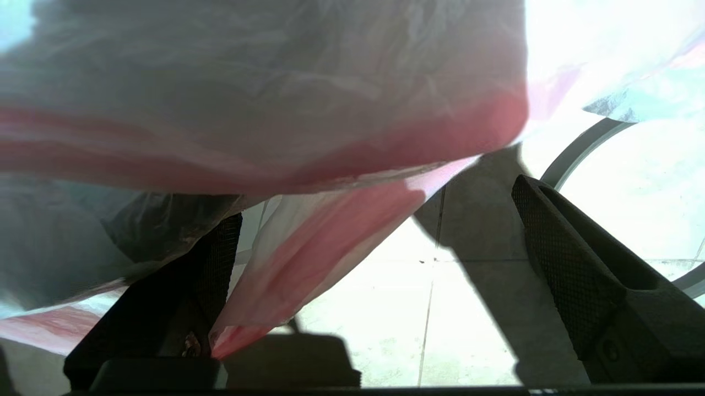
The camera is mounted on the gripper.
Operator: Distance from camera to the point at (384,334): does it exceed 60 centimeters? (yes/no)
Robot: No.
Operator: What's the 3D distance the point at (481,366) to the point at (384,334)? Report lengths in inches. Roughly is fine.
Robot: approx 6 inches
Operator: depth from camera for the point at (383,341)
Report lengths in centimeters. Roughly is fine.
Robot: Roughly 46 centimeters from the viewpoint.
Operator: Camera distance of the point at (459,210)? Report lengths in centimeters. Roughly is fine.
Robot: Around 38 centimeters.
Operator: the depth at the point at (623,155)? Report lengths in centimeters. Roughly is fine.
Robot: Roughly 35 centimeters.
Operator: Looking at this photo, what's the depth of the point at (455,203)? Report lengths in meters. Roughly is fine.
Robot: 0.37 meters.
